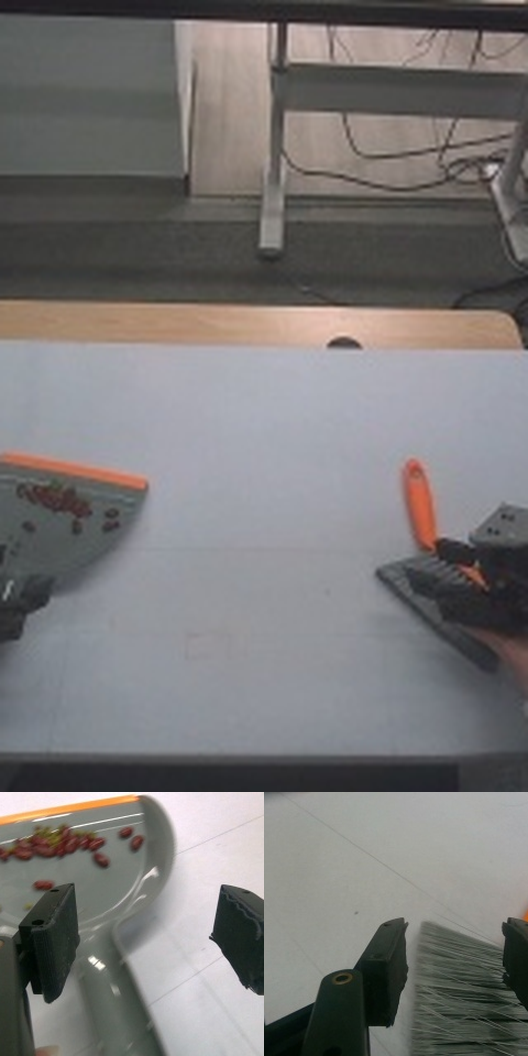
(1) Let me know the depth of the grey bristles near 465,985.
Solution: about 140 millimeters
(2) How far does the spot at pixel 429,887 lie from the point of view of this shot?
Solution: about 187 millimeters
(3) what's the real distance the spot at pixel 423,1032 to the grey bristles near 465,985
Solution: about 37 millimeters
